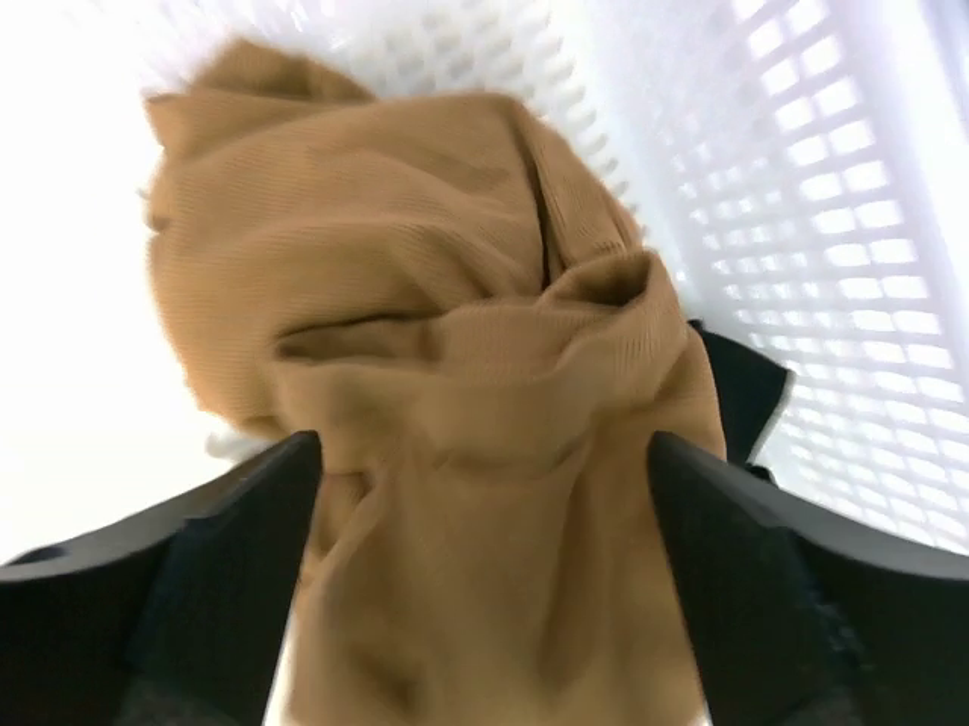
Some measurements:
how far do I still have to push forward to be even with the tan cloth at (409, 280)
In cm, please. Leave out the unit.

4

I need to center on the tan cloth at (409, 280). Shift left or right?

left

